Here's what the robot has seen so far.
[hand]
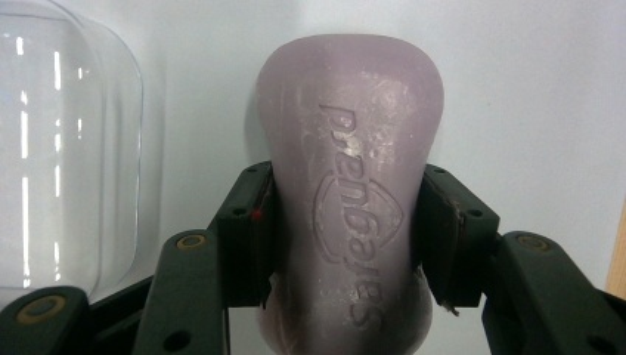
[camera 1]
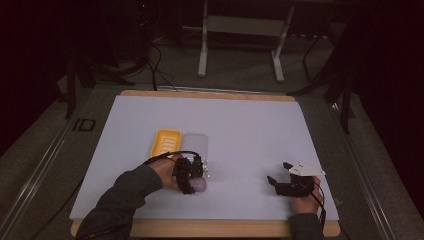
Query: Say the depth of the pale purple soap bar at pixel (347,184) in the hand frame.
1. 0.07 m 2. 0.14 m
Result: 1.
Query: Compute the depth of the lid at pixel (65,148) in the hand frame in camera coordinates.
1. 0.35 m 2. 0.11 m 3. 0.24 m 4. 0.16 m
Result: 2.
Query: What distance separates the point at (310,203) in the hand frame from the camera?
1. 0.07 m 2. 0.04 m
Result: 1.
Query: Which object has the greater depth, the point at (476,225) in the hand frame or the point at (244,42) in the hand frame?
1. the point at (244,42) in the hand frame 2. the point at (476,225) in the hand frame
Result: 1.
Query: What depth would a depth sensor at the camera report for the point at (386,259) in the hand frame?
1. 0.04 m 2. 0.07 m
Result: 2.
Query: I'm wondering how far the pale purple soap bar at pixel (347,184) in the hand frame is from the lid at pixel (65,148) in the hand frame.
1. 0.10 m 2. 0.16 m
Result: 1.
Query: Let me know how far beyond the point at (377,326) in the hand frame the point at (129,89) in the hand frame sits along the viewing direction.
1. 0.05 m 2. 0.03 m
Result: 2.
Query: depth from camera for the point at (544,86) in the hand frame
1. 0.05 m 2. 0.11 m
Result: 2.
